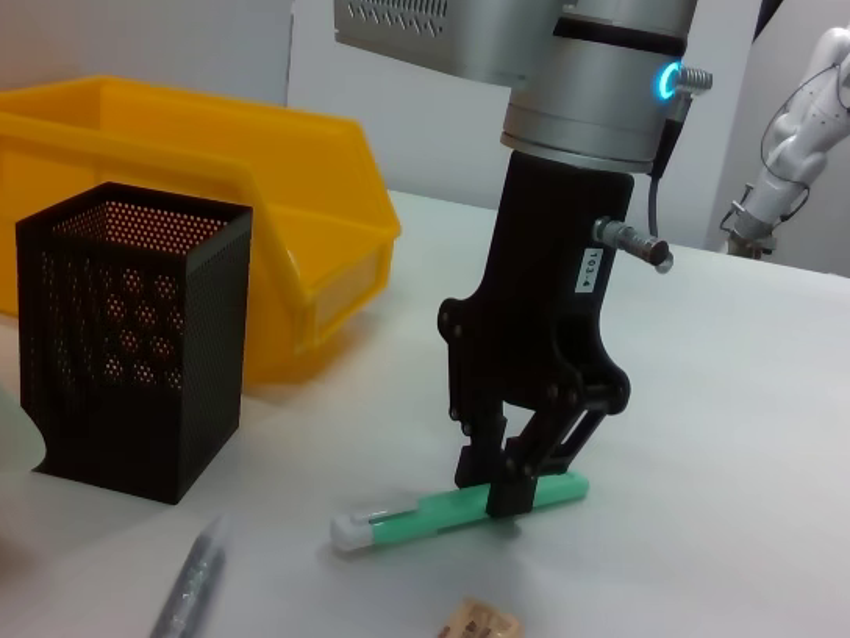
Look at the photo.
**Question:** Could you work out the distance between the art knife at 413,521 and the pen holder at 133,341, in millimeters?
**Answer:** 130

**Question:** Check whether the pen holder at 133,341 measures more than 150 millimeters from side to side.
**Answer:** No.

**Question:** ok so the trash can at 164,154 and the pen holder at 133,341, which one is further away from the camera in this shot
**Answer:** trash can

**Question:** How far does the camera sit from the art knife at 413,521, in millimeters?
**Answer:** 374

